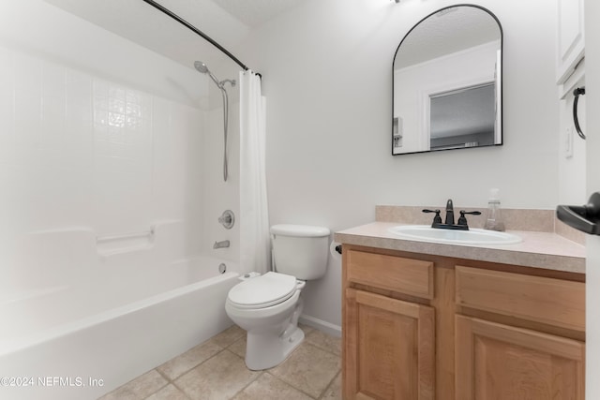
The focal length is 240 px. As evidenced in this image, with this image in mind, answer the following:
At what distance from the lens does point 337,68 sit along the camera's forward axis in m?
1.61

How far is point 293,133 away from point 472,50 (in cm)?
113

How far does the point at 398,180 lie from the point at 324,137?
580mm

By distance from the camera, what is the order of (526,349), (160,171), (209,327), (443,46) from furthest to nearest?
(160,171)
(209,327)
(443,46)
(526,349)

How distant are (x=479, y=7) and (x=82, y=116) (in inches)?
99.7

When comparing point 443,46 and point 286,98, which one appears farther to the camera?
point 286,98

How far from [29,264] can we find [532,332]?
248 cm

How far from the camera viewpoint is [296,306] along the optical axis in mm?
1620

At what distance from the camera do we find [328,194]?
165 centimetres

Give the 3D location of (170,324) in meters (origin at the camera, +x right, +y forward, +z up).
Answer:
(-0.75, 1.37, -0.72)

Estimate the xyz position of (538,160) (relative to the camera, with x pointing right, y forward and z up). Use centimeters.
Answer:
(108, 108, 18)

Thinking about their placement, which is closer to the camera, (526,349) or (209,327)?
(526,349)

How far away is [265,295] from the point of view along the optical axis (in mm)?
1275

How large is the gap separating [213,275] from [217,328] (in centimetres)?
67

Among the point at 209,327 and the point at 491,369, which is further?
the point at 209,327

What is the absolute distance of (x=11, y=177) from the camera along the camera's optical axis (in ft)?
4.75

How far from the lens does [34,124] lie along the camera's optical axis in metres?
1.53

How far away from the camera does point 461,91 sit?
4.03ft

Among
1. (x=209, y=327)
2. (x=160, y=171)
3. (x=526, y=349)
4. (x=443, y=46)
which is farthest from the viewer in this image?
(x=160, y=171)

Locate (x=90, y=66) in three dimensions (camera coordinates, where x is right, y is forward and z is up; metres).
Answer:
(-1.54, 1.76, 0.99)

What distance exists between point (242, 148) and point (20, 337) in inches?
56.8

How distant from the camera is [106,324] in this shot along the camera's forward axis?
3.74 ft

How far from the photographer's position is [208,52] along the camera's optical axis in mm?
2158
